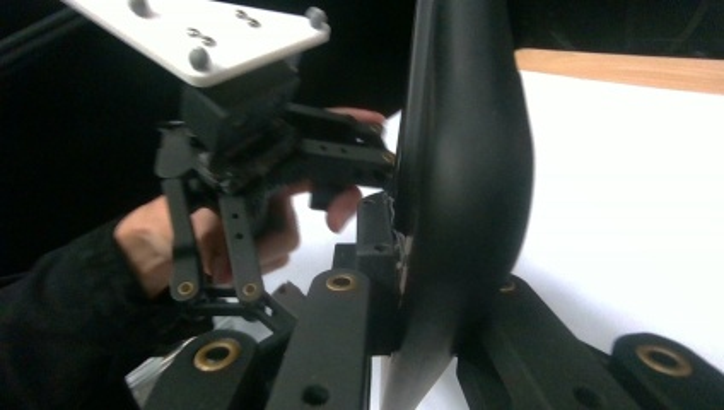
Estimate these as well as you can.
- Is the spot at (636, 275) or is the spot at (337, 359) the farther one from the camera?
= spot at (636, 275)
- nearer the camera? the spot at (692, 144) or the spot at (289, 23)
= spot at (289, 23)
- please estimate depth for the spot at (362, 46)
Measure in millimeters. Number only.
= 1092
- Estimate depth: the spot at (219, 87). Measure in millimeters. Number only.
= 149
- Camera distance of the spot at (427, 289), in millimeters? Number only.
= 60
